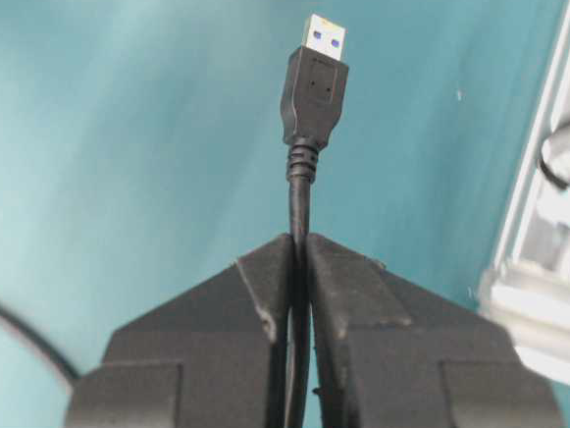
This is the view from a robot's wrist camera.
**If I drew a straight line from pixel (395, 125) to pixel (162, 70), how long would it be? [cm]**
9.5 centimeters

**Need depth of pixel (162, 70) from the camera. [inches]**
10.1 inches

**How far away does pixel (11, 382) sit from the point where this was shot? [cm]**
22.6 centimeters

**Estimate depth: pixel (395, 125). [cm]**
24.6 centimeters

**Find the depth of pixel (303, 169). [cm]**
14.6 centimeters

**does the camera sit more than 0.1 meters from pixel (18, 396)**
yes

